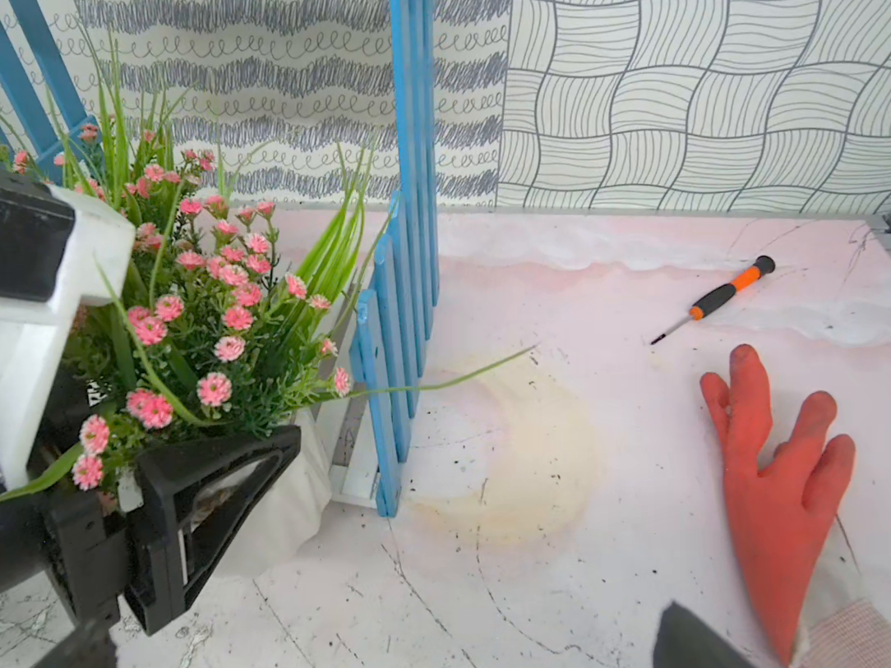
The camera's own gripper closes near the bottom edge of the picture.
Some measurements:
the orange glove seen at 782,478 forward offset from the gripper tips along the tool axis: 19.2cm
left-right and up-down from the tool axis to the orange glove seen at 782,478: 23.4cm to the right; 12.8cm down
